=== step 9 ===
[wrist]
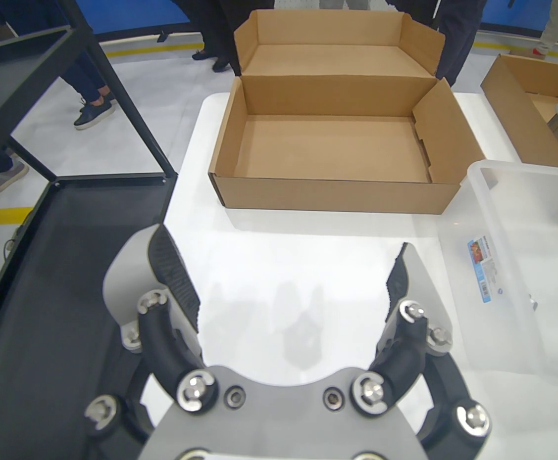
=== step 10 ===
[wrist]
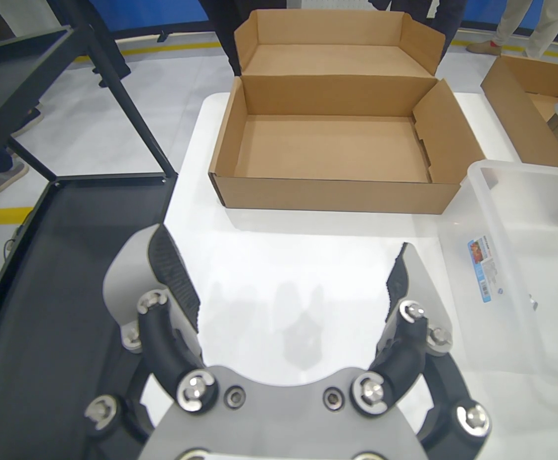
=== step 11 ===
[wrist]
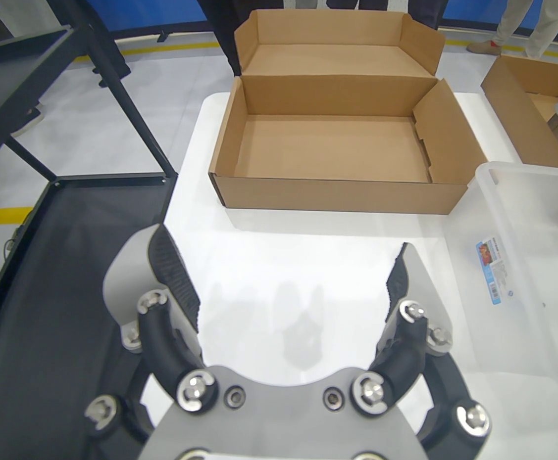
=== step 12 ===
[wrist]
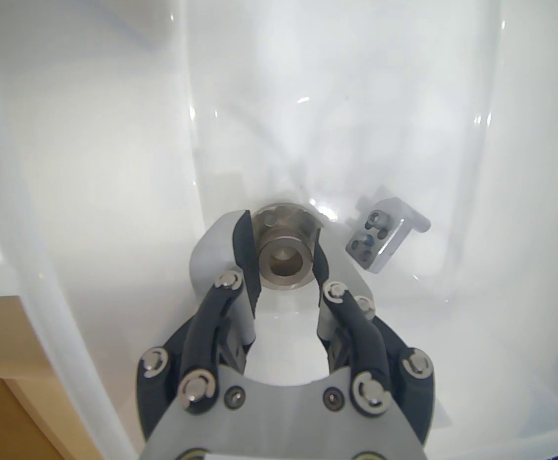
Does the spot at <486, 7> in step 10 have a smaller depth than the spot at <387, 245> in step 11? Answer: no
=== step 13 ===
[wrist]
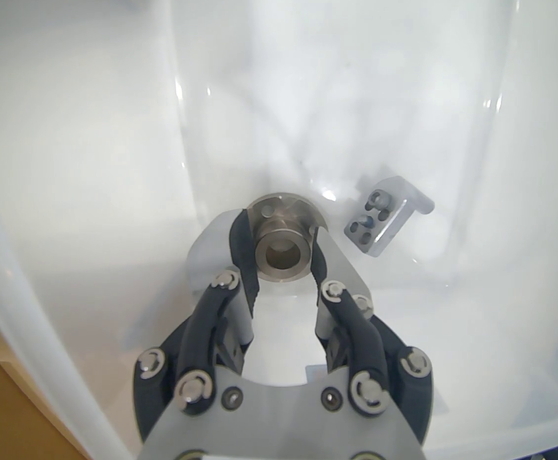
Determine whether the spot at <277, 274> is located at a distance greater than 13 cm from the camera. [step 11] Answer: yes
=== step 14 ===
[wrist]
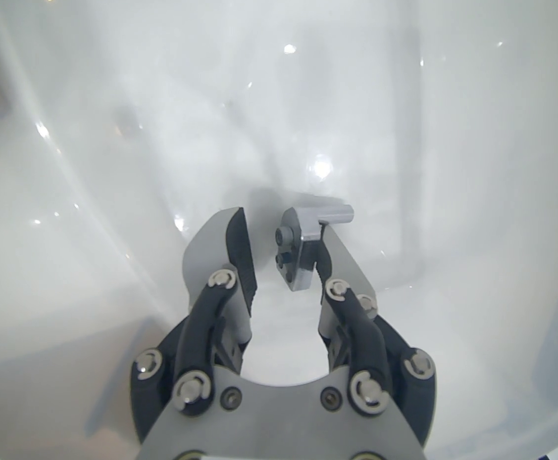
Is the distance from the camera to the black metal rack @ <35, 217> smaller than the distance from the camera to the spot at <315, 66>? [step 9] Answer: no
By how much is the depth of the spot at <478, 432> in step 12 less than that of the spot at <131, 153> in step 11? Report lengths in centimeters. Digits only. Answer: 100.0
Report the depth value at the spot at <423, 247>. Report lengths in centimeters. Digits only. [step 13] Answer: 15.8
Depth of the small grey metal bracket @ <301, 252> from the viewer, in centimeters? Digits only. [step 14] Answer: 11.5
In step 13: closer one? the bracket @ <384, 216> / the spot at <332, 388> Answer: spot at <332, 388>
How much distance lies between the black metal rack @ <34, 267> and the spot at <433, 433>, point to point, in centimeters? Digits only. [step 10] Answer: 76.1
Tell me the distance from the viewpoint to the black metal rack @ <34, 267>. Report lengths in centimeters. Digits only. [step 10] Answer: 50.8
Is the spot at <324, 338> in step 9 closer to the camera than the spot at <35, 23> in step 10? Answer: yes
